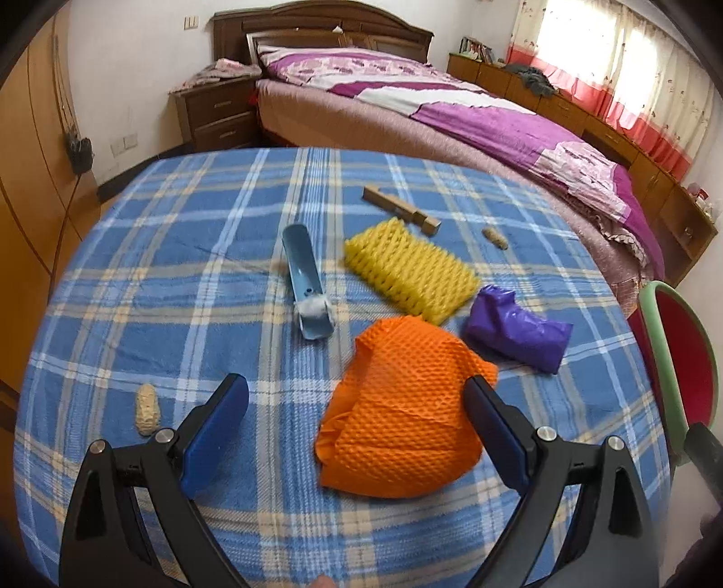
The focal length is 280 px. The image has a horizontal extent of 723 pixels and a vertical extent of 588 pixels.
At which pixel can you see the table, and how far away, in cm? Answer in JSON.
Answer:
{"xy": [181, 253], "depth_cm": 17.8}

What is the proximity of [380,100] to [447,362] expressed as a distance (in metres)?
1.046

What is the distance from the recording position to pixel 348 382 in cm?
12.2

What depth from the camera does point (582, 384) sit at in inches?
5.74

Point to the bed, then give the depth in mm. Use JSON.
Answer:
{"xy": [452, 113], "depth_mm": 711}

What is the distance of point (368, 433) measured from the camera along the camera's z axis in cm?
9.9

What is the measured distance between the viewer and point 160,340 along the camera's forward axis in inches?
5.34

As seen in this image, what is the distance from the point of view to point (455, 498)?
0.104 m

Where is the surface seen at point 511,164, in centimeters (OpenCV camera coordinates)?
(41.6, -36.5, 60.9)

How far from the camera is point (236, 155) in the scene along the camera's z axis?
281 mm

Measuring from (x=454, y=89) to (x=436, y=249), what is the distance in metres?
1.692

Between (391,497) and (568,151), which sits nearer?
(391,497)

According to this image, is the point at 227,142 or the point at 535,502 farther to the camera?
the point at 227,142

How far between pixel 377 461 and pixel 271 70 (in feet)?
5.848

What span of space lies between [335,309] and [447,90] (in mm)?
1635

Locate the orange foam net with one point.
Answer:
[402, 407]

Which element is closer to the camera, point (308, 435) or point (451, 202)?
point (308, 435)

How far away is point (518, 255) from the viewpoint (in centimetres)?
22.2

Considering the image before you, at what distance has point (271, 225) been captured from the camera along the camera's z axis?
20.6cm

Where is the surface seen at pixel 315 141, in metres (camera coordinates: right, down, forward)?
(-0.185, -0.673, 1.046)
